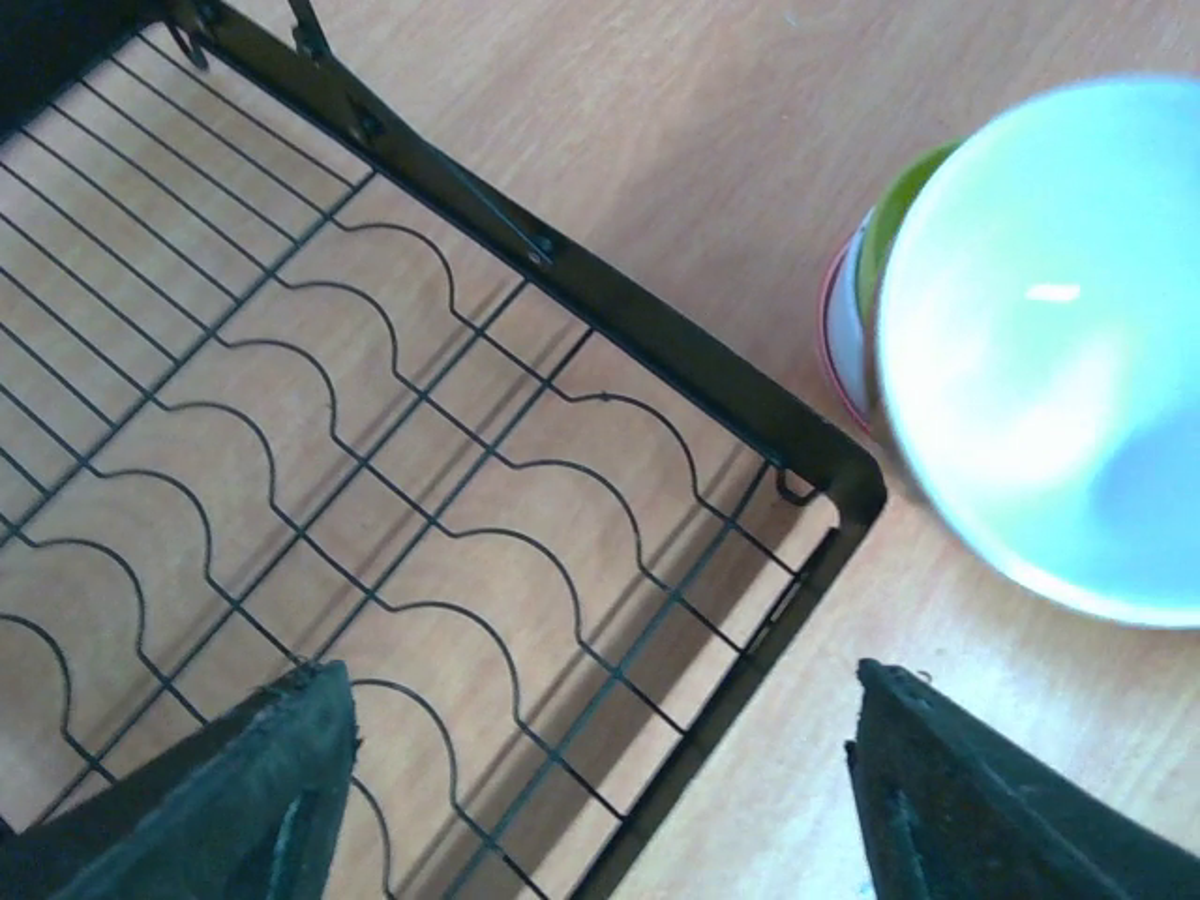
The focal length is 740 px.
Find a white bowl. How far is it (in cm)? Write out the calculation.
Location: (1039, 300)
Edge pixels: (1038, 96), (1038, 591)
Span in the image = 591 - 96 = 495 px
Actual span ≈ 10.5 cm
Depth = focal length · actual span / span in the image = 740 · 10.5 / 495 = 15.7 cm
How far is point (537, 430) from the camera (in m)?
0.316
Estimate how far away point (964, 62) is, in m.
0.368
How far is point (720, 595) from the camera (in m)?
0.295
